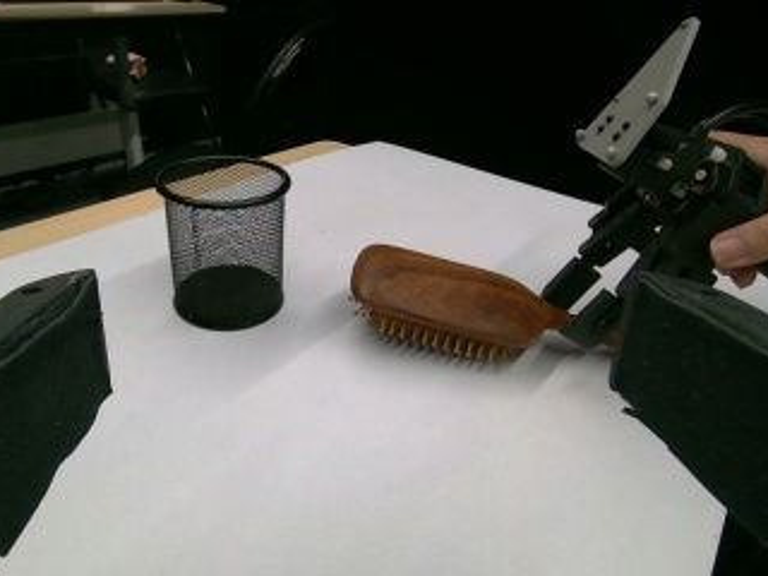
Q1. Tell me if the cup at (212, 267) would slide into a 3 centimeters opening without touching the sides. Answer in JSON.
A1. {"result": false}

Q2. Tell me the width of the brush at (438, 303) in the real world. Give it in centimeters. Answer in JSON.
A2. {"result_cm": 6.1}

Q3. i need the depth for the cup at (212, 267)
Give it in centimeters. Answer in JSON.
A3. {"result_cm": 34.3}

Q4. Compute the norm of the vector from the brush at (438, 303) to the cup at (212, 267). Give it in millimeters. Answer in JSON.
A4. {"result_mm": 151}

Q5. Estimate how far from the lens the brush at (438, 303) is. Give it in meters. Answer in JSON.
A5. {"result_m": 0.346}

